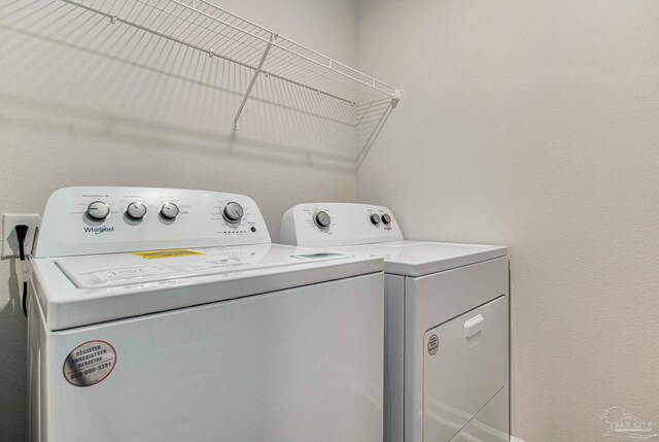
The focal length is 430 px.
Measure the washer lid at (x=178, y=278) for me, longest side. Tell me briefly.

Around 617 mm, longest side.

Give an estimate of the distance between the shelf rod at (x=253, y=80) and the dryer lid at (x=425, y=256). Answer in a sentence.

I get 838 mm.

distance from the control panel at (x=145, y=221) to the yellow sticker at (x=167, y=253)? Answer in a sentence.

It's about 150 mm.

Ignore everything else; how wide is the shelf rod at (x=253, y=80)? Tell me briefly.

Close to 16 mm.

